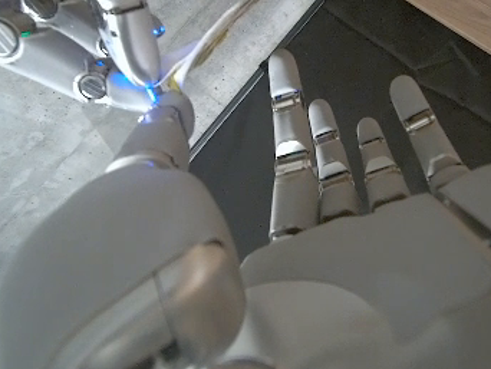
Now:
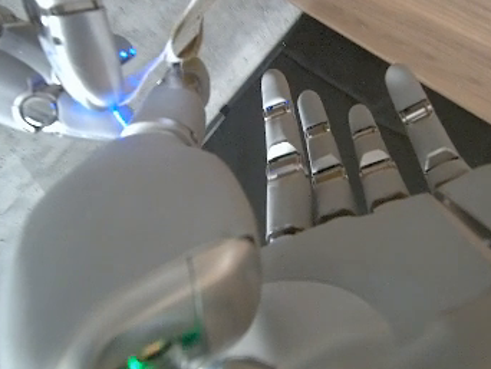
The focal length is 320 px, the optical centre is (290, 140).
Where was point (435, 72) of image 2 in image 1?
[487, 32]
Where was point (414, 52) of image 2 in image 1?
[465, 9]
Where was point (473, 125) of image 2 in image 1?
out of view
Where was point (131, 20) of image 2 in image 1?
out of view
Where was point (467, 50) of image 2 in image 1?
out of view
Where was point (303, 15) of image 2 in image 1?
out of view
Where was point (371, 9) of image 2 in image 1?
out of view
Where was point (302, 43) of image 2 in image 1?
out of view
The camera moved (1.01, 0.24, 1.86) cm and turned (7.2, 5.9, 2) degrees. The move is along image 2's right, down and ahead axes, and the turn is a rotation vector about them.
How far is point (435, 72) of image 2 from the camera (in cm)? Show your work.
In image 1: (487, 32)
Lens distortion: small, but non-square pixels can throw off triangulation
Depth by eye ≈ 54.7 cm
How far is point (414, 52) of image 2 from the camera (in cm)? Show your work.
In image 1: (465, 9)
Lens distortion: small, but non-square pixels can throw off triangulation
Depth by eye ≈ 55.6 cm
